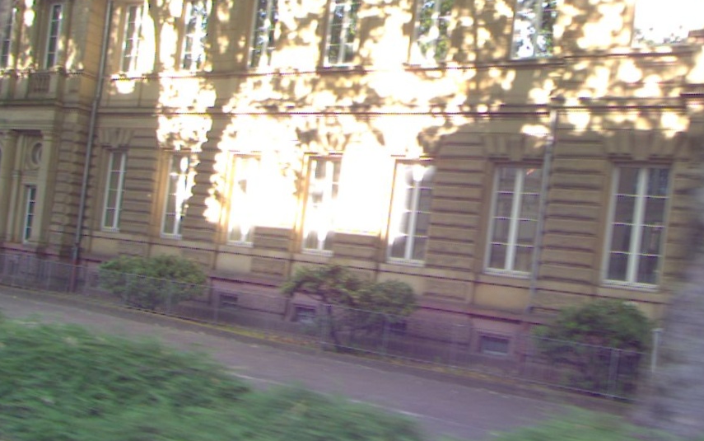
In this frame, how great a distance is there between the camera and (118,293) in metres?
19.1

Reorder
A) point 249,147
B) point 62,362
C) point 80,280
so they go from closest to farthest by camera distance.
point 62,362, point 249,147, point 80,280

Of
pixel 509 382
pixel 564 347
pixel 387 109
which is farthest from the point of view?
pixel 387 109

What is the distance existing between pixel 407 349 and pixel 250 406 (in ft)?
35.5

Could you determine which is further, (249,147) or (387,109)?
(249,147)

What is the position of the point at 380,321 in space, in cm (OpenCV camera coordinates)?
(57, 189, 1571)

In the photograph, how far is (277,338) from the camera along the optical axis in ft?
57.9

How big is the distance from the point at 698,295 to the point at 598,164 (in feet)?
36.9

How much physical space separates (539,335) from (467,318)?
3576 millimetres

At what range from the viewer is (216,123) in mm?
21840

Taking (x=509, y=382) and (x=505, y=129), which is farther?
(x=505, y=129)

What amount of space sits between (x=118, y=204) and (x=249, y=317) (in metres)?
6.49

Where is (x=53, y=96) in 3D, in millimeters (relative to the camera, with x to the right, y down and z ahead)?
(-8549, -3390, 24499)

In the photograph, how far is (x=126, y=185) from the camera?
23465 millimetres

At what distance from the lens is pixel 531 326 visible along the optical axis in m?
15.6

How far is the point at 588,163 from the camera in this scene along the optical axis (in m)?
15.4

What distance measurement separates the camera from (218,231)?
21458 millimetres

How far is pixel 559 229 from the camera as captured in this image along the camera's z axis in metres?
15.5

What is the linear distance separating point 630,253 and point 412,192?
667 centimetres

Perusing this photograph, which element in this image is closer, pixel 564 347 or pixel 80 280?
pixel 564 347

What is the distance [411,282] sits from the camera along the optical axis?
18008 mm

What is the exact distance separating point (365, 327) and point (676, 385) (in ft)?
39.9

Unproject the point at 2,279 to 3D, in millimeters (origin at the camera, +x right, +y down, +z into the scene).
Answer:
(-10444, 1762, 25067)
